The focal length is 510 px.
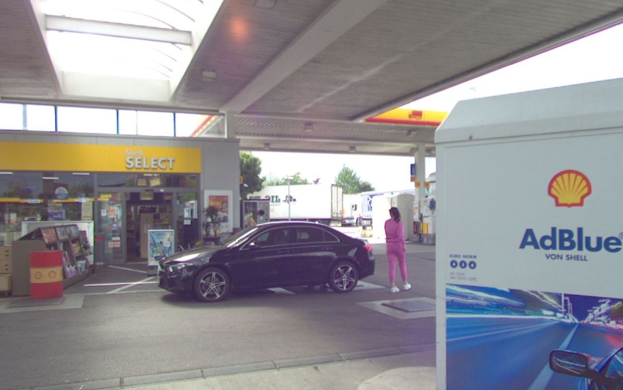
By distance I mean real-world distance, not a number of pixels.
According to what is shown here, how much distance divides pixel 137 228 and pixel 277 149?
8991 mm

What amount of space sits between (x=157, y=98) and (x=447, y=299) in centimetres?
1086

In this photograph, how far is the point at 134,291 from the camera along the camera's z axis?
11.0 m

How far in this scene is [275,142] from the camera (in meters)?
25.1

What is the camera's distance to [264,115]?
1831 centimetres

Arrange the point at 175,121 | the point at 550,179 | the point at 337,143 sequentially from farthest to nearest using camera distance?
the point at 337,143
the point at 175,121
the point at 550,179

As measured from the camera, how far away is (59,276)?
32.6 feet

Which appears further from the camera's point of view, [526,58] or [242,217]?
[242,217]

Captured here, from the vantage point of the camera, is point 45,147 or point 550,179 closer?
point 550,179

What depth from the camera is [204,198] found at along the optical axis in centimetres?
1683

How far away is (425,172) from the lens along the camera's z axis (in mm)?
26284

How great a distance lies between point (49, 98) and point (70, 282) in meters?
6.71

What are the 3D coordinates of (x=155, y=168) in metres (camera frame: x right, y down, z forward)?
(-4.97, -0.81, 16.31)

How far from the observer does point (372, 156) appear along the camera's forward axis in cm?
3071

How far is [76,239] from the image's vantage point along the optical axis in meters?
12.7

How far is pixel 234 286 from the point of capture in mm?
9661

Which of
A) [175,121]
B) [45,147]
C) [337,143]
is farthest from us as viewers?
[337,143]

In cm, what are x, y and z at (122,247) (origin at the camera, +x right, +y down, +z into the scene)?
(-590, 159, 1589)

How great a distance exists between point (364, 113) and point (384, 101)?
2037 mm

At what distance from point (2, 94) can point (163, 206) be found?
28.4 feet

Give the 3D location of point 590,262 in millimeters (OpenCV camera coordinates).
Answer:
(1683, 398, 3097)

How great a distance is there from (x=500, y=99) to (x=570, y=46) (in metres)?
0.52

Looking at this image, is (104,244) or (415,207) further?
(415,207)
